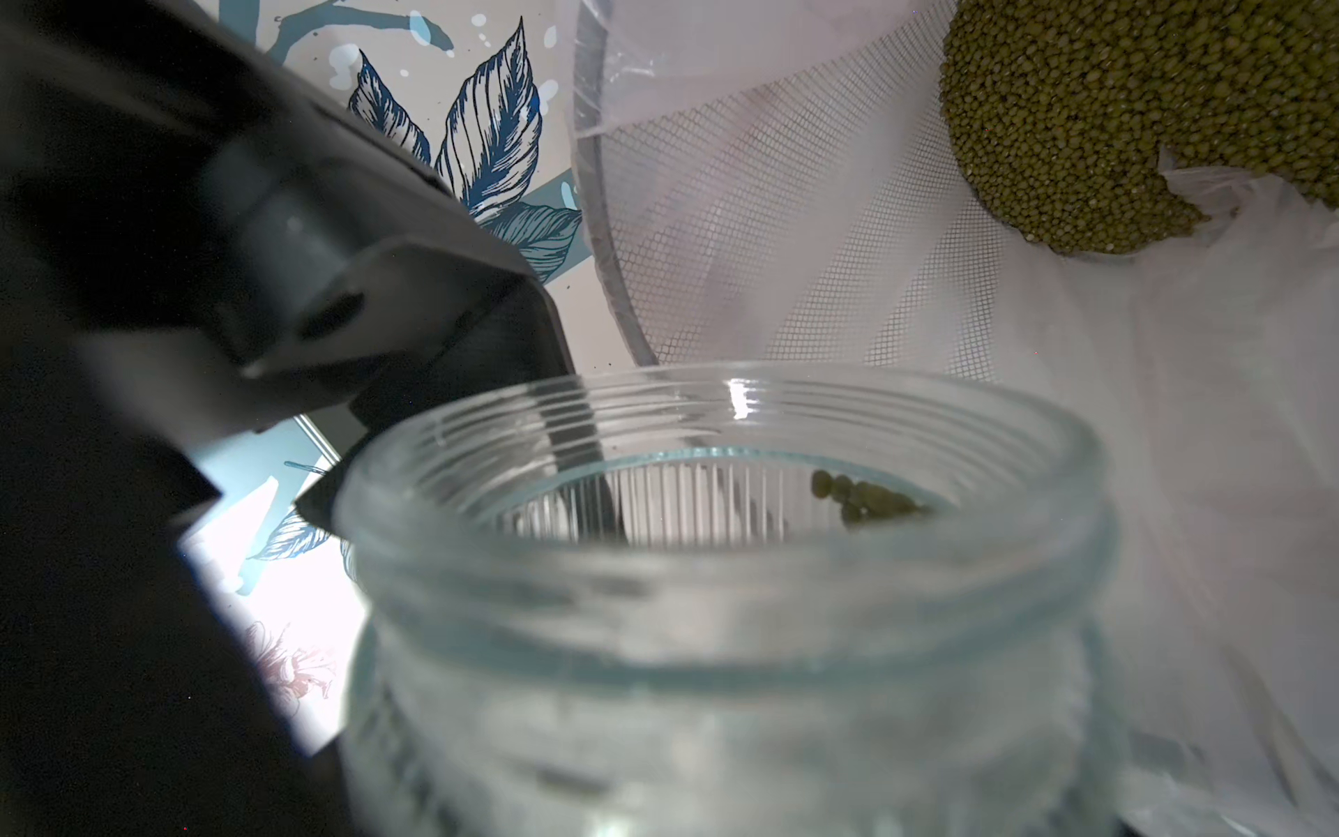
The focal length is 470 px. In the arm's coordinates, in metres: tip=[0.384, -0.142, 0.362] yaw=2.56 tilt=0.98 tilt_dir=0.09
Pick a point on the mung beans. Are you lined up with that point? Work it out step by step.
Mung beans: at (1131, 109)
Spot straight below the gripper: (1205, 106)
Error right in the image: about -0.022 m
Error up in the image: about -0.010 m
Image right, in the arm's axes = (cos(yaw), sin(yaw)) = (cos(2.56), sin(2.56)) = (-0.836, 0.549)
Image up, in the arm's axes = (-sin(yaw), cos(yaw)) = (-0.549, -0.836)
Move = error right * image right + error up * image up = -0.022 * (-0.836, 0.549) + (-0.010) * (-0.549, -0.836) = (0.024, -0.004) m
Goal = tip + move = (0.384, -0.142) + (0.024, -0.004) = (0.408, -0.146) m
Length of the move = sqrt(0.024^2 + (-0.004)^2) = 0.024 m
Lined up (within 0.02 m)? 0.024 >= 0.02, so no
